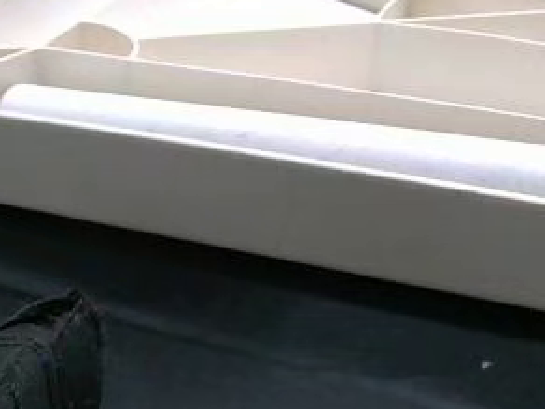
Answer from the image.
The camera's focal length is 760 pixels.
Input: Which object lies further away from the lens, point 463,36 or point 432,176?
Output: Point 463,36.
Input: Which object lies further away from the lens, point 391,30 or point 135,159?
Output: Point 391,30.
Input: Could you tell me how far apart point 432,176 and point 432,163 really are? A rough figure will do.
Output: 4 millimetres.
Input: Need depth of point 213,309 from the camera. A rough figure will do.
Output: 217 millimetres.
